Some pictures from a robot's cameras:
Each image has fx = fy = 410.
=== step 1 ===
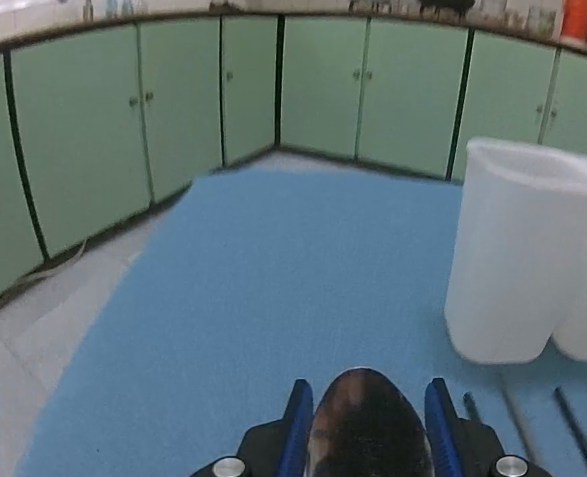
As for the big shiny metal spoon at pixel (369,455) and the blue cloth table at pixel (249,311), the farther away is the blue cloth table.
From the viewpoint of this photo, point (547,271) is 18.1 cm away.
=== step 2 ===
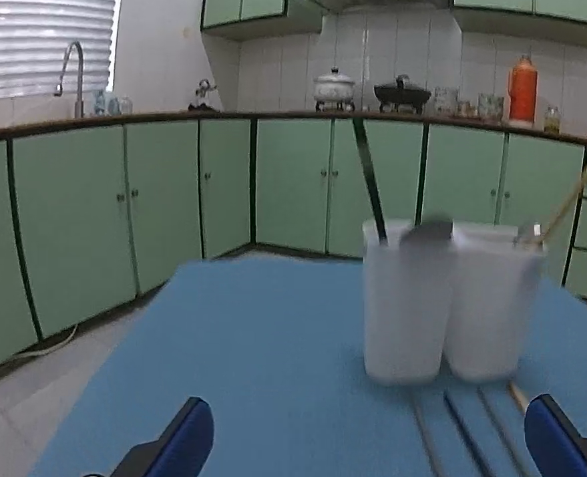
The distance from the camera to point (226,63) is 260.6 cm.
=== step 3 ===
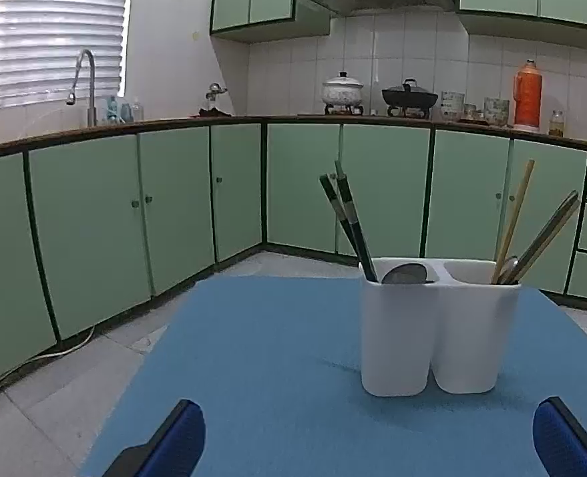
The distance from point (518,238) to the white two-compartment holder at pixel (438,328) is 154.7 cm.
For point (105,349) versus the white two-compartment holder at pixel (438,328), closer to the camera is the white two-compartment holder at pixel (438,328).
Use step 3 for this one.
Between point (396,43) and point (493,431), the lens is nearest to point (493,431).
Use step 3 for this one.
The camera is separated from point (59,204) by 125.3 cm.
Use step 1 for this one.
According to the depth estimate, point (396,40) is 159.2 cm from the camera.
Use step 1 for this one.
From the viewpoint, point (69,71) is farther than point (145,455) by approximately 88.3 cm.
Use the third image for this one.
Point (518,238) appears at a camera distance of 162.7 cm.
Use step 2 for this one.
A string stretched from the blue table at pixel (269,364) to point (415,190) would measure 159.7 cm.
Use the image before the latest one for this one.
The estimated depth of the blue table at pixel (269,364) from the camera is 34.2 cm.
